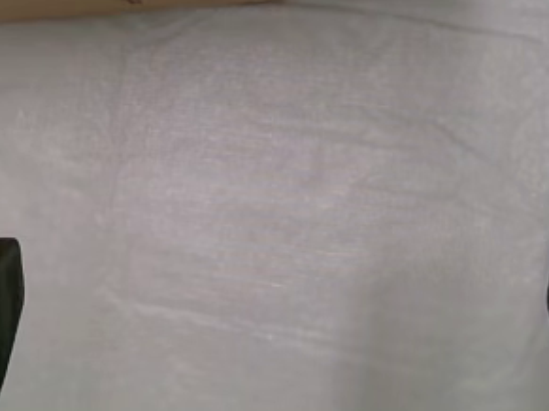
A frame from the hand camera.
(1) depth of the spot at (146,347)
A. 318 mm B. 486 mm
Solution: A.
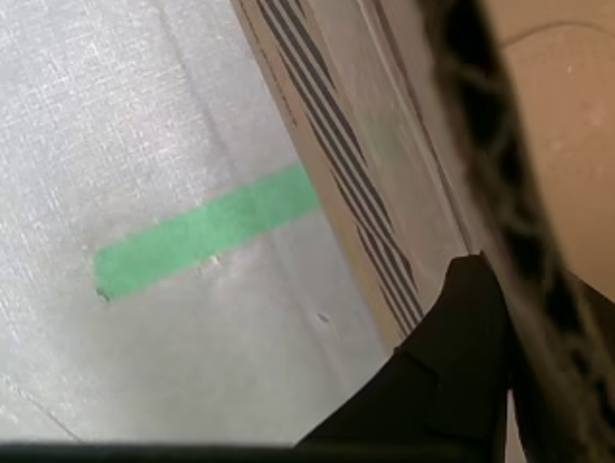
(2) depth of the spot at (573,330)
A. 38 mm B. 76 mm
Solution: B.
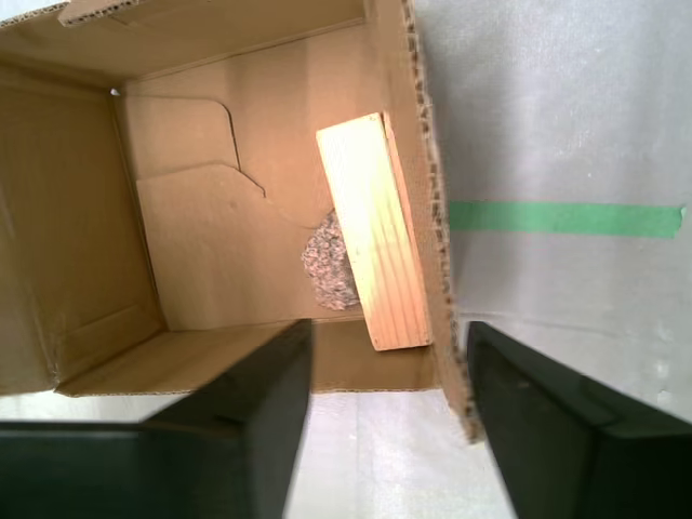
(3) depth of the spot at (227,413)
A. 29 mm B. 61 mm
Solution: B.
